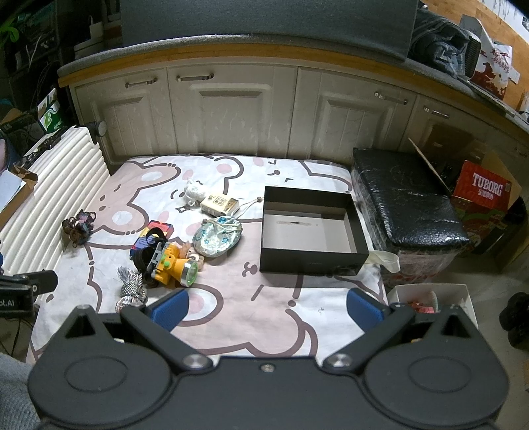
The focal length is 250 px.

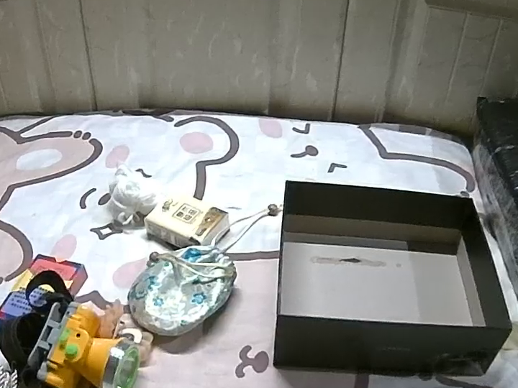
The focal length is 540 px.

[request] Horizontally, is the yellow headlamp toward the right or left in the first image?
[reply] left
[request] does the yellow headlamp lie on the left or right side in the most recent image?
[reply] left
